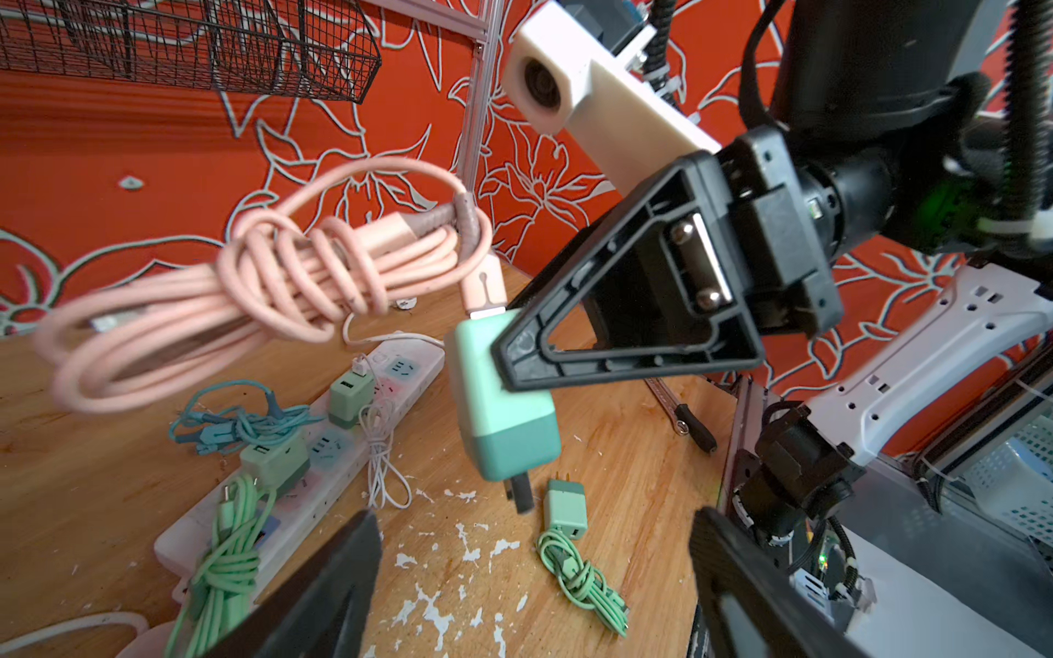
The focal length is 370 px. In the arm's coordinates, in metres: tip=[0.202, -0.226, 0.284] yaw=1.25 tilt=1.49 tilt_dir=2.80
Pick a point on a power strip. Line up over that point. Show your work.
Power strip: at (407, 362)
Going straight down, the gripper lands: below the picture
Offset right in the picture ≈ -0.108 m
Offset up in the picture ≈ 0.324 m
Picture right, in the arm's axes = (cos(yaw), sin(yaw)) = (cos(1.25), sin(1.25)) = (0.315, 0.949)
Picture up, in the arm's axes = (-sin(yaw), cos(yaw)) = (-0.949, 0.315)
Move = offset right × picture right + offset up × picture up = -0.108 × (0.315, 0.949) + 0.324 × (-0.949, 0.315) = (-0.341, 0.000) m
Goal = tip + move = (0.202, -0.226) + (-0.341, 0.000) = (-0.139, -0.226) m
Distance to move = √((-0.341)² + 0.000²) = 0.341 m
Lined up to begin with (within 0.02 m)? 0.341 ≥ 0.02, so no
